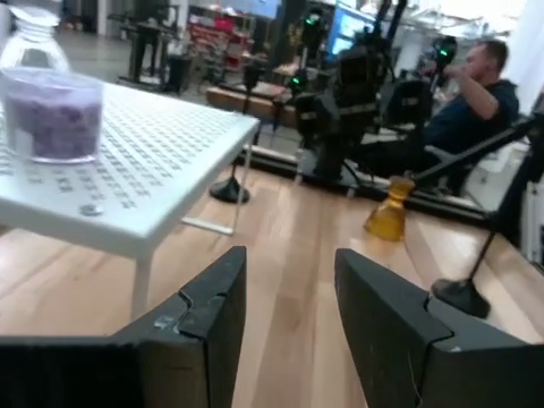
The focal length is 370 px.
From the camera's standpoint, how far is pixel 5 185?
0.17 m

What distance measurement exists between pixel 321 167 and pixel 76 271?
0.55m

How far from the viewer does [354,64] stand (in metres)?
0.53

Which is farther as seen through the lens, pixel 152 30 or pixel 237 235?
pixel 152 30

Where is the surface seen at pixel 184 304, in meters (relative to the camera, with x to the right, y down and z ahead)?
(-0.017, 0.019, 0.070)

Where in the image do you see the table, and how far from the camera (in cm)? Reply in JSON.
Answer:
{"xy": [153, 176], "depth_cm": 22.4}

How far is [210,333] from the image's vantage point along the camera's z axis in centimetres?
6.0

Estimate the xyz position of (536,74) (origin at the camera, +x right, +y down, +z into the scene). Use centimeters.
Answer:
(210.3, -103.1, 294.4)

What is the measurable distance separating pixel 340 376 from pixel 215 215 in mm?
322

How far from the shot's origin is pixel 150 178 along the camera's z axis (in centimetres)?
21.9

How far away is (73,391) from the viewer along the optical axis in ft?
0.12

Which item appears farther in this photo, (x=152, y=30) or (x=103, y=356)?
(x=152, y=30)

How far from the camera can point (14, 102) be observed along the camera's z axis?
0.627 feet

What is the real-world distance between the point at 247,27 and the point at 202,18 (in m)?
0.47

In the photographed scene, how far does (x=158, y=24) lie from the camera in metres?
3.67

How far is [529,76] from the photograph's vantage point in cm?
297.8

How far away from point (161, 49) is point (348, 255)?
4.10 metres

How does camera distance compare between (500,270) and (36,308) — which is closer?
(36,308)
